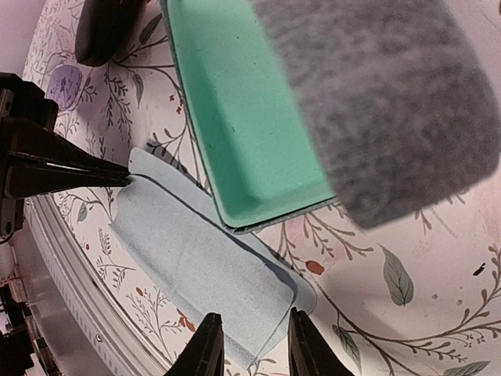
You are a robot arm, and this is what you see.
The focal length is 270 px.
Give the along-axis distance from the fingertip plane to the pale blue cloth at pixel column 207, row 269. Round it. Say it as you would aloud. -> Four centimetres
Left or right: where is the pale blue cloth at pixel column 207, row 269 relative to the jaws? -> Left
